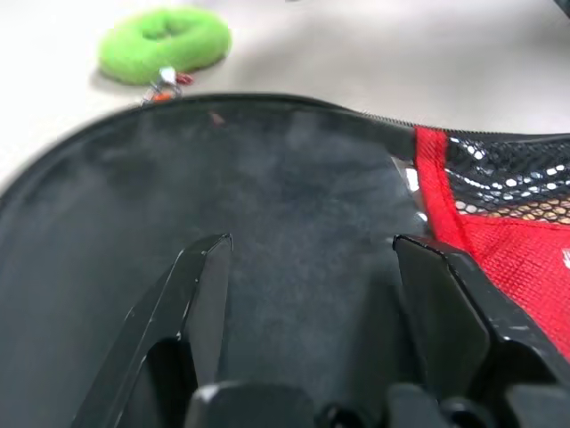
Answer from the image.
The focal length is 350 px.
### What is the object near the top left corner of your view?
A fuzzy green ring with a clasp

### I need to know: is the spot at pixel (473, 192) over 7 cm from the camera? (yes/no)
yes

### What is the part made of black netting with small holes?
A mesh panel with red trim

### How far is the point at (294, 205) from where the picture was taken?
About 13.0 cm from the camera.

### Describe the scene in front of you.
My two black gripper fingers are open over a large, dark, smooth item with a curved edge, resting on a pale surface. On the right is a red piece with black mesh, and beyond the dark item at the upper left is a fuzzy green ring with a small metal clasp.

